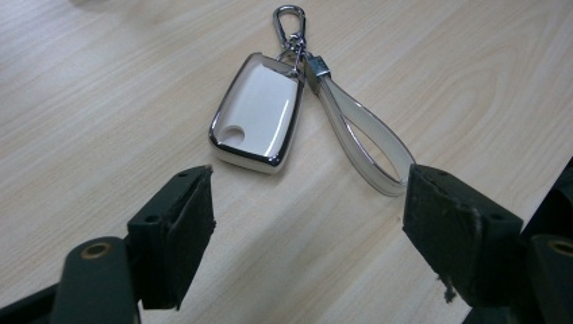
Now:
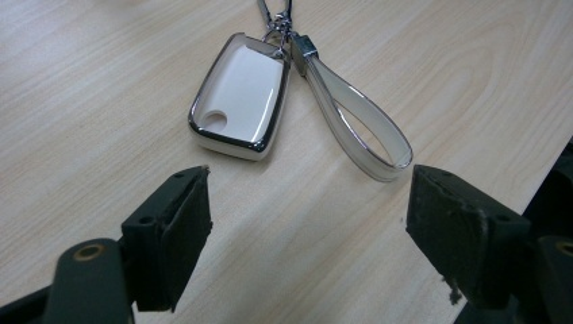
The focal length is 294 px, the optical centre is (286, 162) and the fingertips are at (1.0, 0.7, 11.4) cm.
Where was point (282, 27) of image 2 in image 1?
[296, 47]
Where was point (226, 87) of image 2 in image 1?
[243, 103]
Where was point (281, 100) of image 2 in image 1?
[295, 117]
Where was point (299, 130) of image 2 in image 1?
[311, 145]
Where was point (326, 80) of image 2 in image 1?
[337, 99]
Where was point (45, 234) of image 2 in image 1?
[75, 238]
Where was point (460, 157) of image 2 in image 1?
[464, 174]
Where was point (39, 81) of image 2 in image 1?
[70, 94]
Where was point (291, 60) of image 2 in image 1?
[304, 78]
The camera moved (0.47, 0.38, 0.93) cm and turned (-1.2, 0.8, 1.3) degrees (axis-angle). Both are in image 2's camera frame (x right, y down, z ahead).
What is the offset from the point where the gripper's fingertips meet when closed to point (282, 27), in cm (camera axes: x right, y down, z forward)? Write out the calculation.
In image 1: (296, 47)
Lens distortion: small
With the camera's turn undone = (296, 47) rotated by (1.2, -0.8, -1.3) degrees = (289, 40)
Shift in y = 40 − 27 = 13 px
Pixels from centre = 40 − 162 = -122 px
Depth = (focal length × move down − pixels from centre × move ahead) / shift = (294 × 0.38 − (-122) × 0.93) / 13 = (111.72 − (-113.46)) / 13 = 225.18 / 13 = 17.3 cm
Right of the camera = (x − centre x) × depth / focal length = (282 − 286) × 17.3 / 294 = -0.2 cm
Down from the camera = (y − centre y) × depth / focal length = (27 − 162) × 17.3 / 294 = -7.9 cm
Offset = (right, down, depth) − fingertips = (-0.2, -7.9, 17.3) − (1.0, 0.7, 11.4) = (-1.2, -8.6, 5.9) cm
Would the fingertips close on that exact spot? no
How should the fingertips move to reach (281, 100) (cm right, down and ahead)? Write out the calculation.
In image 1: (295, 117)
Lens distortion: small
With the camera's turn undone = (295, 117) rotated by (1.2, -0.8, -1.3) degrees = (290, 111)
Shift in y = 111 − 100 = 11 px
Pixels from centre = 111 − 162 = -51 px
Depth = (focal length × move down − pixels from centre × move ahead) / shift = (294 × 0.38 − (-51) × 0.93) / 11 = (111.72 − (-47.43)) / 11 = 159.15 / 11 = 14.5 cm
Right of the camera = (x − centre x) × depth / focal length = (281 − 286) × 14.5 / 294 = -0.2 cm
Down from the camera = (y − centre y) × depth / focal length = (100 − 162) × 14.5 / 294 = -3.1 cm
Offset = (right, down, depth) − fingertips = (-0.2, -3.1, 14.5) − (1.0, 0.7, 11.4) = (-1.2, -3.8, 3.1) cm
Would the fingertips close on that exact spot? no
